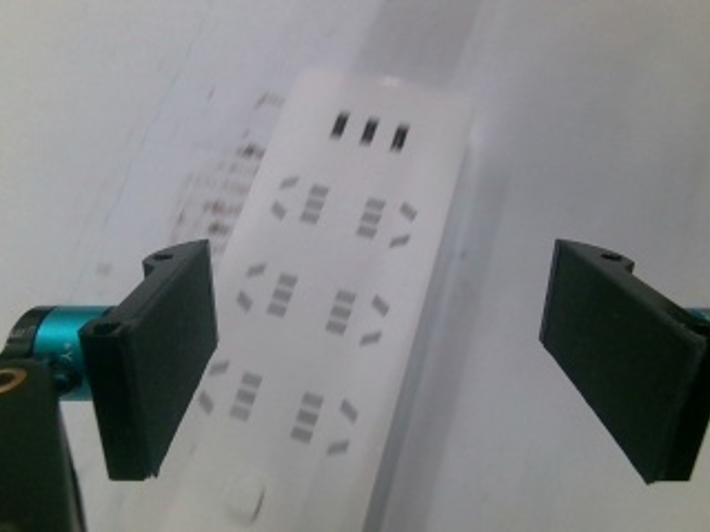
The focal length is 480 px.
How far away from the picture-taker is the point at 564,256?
0.108 meters

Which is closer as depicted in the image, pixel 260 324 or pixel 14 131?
pixel 260 324

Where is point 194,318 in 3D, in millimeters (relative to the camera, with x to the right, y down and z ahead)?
(-33, 11, 97)

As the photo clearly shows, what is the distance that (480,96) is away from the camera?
0.827 feet

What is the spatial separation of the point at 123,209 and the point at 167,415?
19.3 cm

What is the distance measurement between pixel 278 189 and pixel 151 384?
0.144 metres

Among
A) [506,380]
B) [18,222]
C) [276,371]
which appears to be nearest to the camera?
[276,371]

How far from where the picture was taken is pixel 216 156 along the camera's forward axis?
0.252 meters

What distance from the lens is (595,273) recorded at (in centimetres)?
9.4

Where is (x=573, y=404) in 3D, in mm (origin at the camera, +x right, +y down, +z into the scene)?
(90, 57, 201)

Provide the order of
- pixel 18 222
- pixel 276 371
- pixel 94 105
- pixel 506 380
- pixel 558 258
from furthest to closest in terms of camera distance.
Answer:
1. pixel 94 105
2. pixel 18 222
3. pixel 506 380
4. pixel 276 371
5. pixel 558 258

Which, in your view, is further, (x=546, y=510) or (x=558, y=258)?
(x=546, y=510)

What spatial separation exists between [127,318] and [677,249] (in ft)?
0.761

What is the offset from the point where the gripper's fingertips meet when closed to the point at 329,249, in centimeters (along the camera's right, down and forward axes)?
(-1.6, -1.4, 8.7)

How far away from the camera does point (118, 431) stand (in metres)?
0.074

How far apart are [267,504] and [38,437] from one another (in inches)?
5.18

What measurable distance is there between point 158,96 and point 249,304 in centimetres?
15.0

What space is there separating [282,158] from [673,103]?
0.639 ft

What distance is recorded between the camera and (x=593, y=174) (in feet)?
0.768

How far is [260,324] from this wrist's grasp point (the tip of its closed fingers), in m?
0.091

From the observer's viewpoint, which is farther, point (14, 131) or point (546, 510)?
point (14, 131)

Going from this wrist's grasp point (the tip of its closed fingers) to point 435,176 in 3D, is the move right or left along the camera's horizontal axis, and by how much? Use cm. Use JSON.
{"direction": "right", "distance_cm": 2.9}

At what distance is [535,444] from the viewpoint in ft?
0.646

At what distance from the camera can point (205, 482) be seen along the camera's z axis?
0.173 metres

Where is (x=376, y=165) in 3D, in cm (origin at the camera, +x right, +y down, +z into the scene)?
(0.9, -4.4, 21.2)

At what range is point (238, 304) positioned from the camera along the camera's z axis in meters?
0.195

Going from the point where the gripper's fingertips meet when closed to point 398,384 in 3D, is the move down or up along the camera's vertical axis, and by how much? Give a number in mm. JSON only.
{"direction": "down", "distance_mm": 37}
